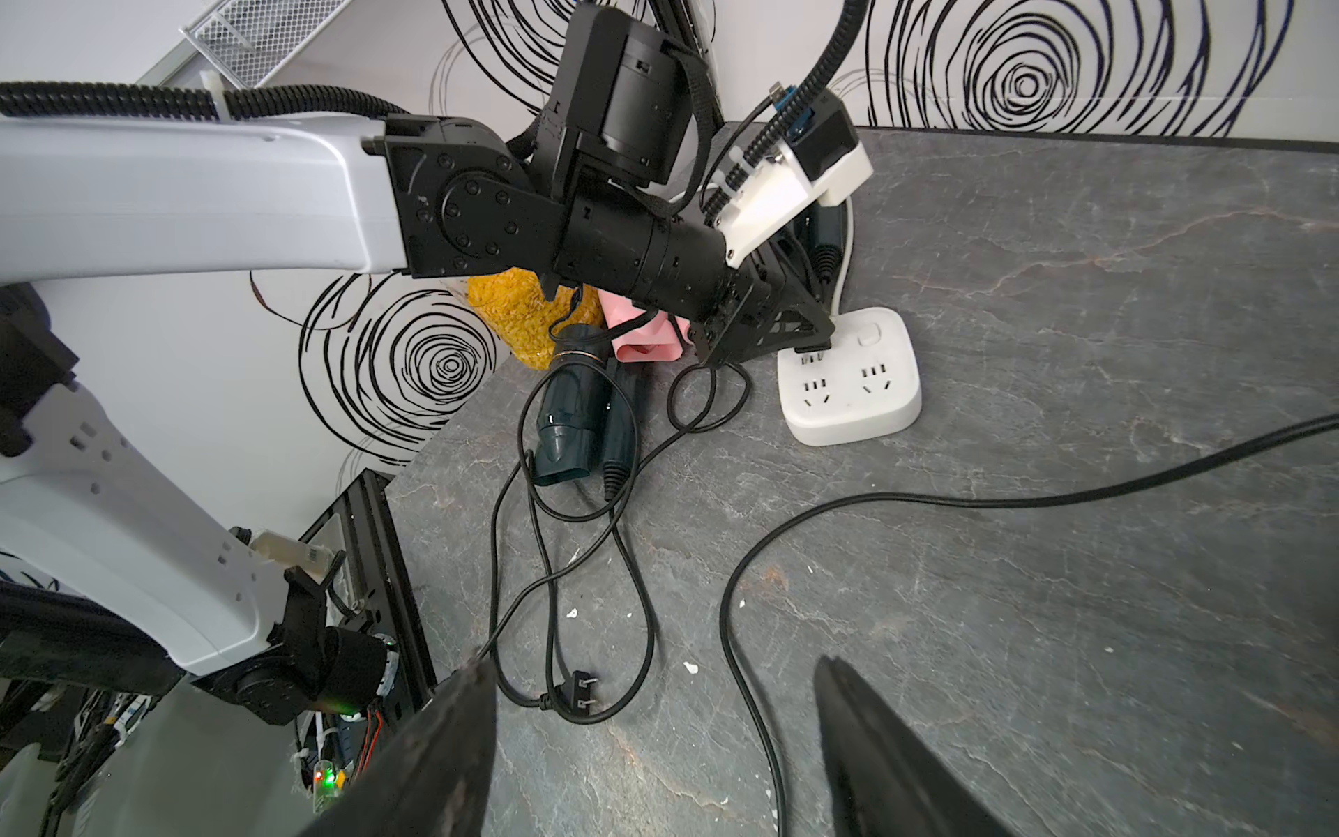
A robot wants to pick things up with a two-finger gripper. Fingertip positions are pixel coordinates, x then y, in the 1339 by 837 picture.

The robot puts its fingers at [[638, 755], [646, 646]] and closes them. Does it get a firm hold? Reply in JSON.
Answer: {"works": false, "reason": "slips"}

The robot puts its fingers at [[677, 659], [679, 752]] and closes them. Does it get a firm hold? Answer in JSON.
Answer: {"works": false, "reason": "misses"}

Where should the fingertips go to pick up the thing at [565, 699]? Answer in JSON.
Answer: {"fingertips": [[593, 748], [596, 654]]}

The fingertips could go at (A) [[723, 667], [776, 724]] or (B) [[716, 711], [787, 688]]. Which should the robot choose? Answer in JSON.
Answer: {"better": "B", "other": "slips"}

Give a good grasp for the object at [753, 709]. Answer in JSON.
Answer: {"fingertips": [[734, 716], [772, 693]]}

